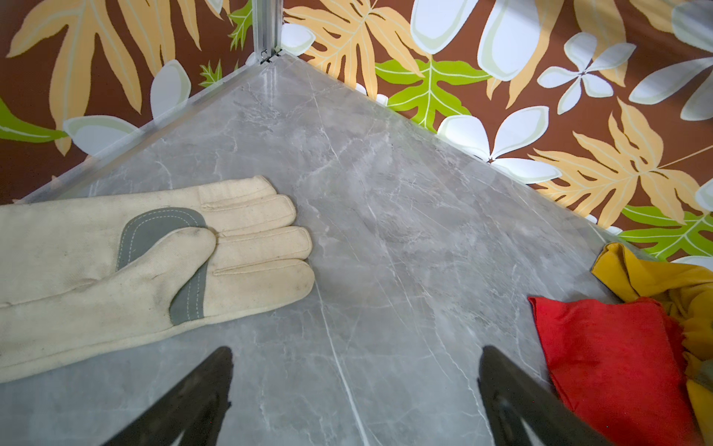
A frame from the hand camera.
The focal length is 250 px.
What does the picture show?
A cream work glove with grey patches lies on a grey marbled surface, with red and yellow fabric at the right and two dark gripper fingers at the bottom edge.
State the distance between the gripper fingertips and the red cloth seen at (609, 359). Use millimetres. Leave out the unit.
331
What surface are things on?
They are on a grey, marble-patterned surface with pale veins.
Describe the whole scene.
A grey marble-patterned surface meets two walls covered in a brown print with leaves and white flowers. A cream glove with grey patches lies on the left, and folded red and mustard-yellow fabric sits on the right. Two dark, blurry gripper fingers reach in from the bottom edge.
